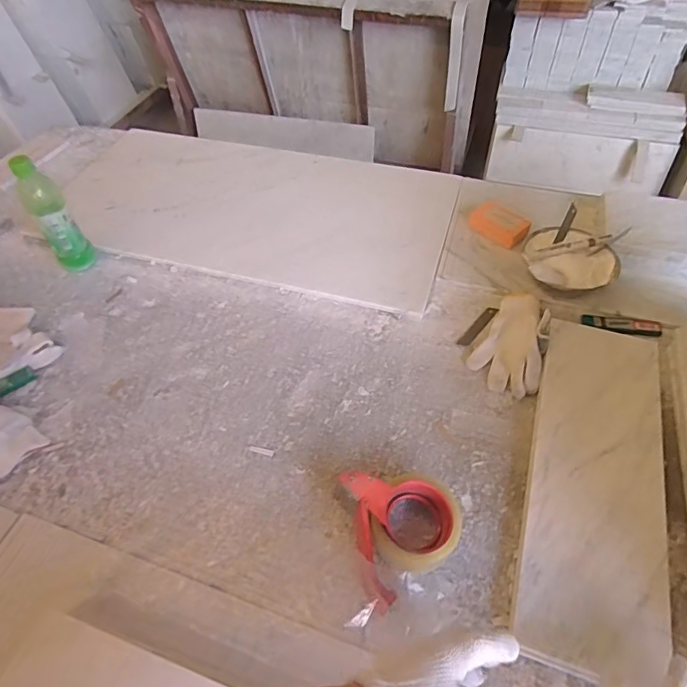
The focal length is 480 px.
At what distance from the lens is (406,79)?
6.022ft

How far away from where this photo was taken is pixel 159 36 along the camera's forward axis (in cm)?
191.4

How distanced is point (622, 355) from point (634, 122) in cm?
141.7

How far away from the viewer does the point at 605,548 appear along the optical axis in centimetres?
54.1

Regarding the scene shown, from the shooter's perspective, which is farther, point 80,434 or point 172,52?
point 172,52

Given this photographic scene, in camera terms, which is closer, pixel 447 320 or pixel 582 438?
pixel 582 438

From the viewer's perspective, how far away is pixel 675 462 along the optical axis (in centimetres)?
62.1

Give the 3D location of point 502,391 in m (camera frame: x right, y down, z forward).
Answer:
(0.231, 0.069, 0.697)

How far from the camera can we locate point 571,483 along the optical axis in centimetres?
58.8

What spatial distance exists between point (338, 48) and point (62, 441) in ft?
5.58

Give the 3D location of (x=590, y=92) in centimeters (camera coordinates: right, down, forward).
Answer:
(89.1, -90.7, 174.1)

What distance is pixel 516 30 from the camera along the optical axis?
1736mm

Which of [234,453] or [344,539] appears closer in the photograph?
[344,539]

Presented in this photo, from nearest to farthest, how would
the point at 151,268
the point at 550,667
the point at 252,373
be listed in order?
the point at 550,667 < the point at 252,373 < the point at 151,268

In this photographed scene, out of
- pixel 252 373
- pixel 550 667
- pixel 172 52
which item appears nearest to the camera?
pixel 550 667

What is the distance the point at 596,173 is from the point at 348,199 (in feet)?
4.16

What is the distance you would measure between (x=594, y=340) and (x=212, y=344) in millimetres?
586

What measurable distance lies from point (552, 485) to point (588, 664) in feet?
0.60

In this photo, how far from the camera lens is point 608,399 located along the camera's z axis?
25.99 inches

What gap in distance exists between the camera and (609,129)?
5.639 ft

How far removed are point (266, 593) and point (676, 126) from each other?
6.511 ft

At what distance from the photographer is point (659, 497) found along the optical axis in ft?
1.89

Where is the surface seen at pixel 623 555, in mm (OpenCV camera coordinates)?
(311, 236, 535)
